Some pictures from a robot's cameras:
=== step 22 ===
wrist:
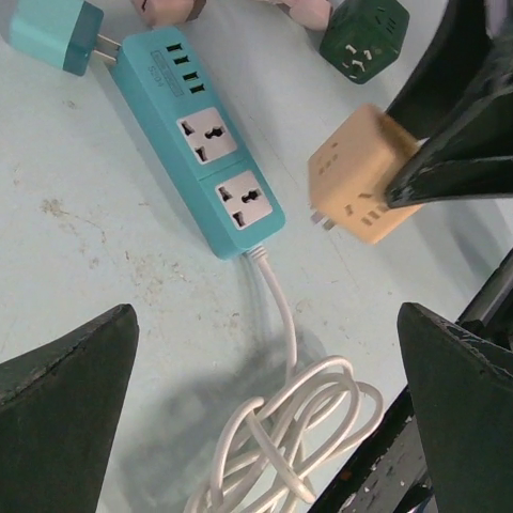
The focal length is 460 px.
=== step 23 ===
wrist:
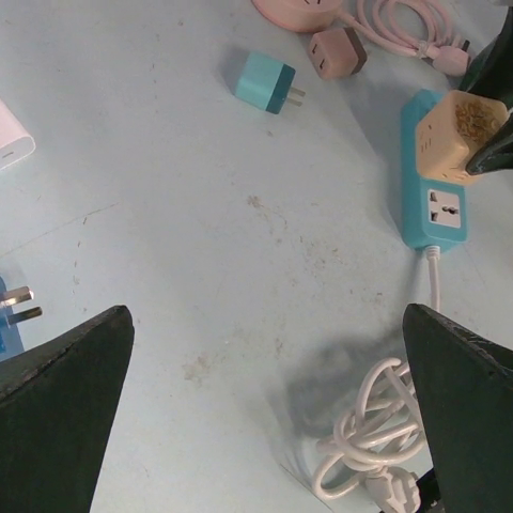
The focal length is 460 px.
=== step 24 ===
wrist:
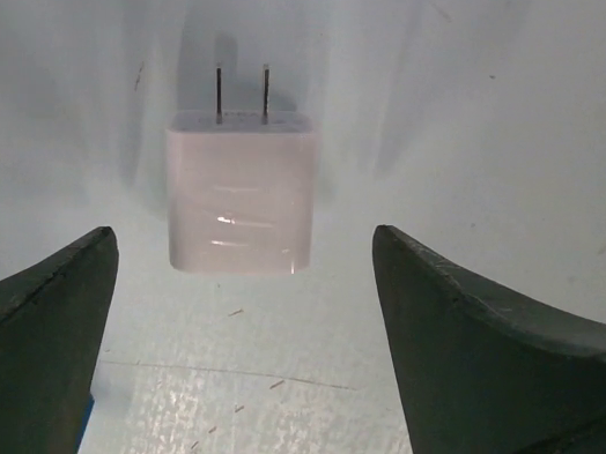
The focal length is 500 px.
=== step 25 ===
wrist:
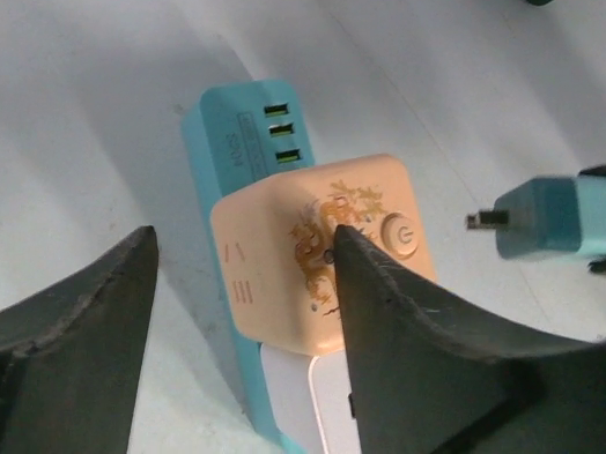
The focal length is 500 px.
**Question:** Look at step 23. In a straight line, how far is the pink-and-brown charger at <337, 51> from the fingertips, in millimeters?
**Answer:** 369 millimetres.

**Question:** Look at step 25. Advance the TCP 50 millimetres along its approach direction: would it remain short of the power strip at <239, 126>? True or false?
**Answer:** True.

